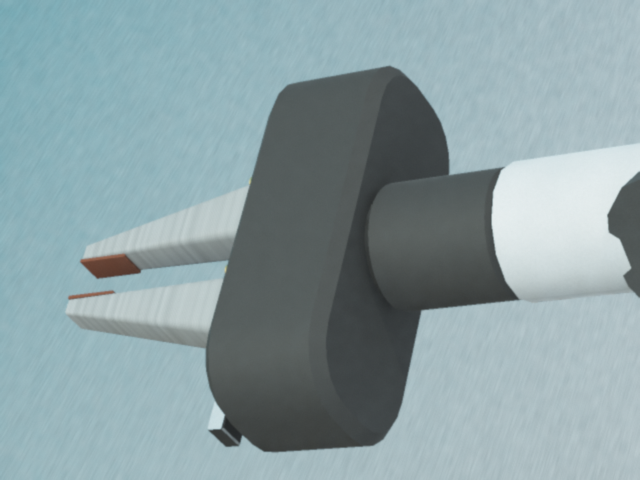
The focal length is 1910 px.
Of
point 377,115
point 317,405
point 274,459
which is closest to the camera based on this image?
point 317,405

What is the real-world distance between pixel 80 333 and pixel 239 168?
0.339m

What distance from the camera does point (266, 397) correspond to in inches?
22.28

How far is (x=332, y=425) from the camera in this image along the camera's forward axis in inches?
22.30

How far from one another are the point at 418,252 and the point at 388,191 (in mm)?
26

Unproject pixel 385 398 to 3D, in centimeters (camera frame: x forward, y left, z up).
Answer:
(58.4, -2.0, -4.8)

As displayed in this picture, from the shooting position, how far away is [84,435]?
7.010 feet

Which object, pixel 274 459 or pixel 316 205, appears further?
pixel 274 459

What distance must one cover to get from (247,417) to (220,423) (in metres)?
0.013

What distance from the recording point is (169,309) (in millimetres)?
621

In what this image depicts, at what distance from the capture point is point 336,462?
211.4cm

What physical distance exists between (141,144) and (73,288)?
0.268m

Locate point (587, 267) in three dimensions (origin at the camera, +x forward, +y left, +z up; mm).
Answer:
(547, -77, -8)

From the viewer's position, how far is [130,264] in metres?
0.654

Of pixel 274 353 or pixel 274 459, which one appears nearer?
pixel 274 353

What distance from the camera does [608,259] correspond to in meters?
0.543

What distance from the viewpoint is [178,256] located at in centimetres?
64.5

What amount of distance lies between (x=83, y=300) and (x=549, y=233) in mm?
177

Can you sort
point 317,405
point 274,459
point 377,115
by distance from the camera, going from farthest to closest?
point 274,459
point 377,115
point 317,405

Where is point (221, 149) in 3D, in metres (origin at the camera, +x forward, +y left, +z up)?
(2.478, 0.128, 0.117)

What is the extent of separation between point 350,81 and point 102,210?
180.5cm

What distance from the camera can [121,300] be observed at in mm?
636

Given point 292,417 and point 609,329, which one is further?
point 609,329
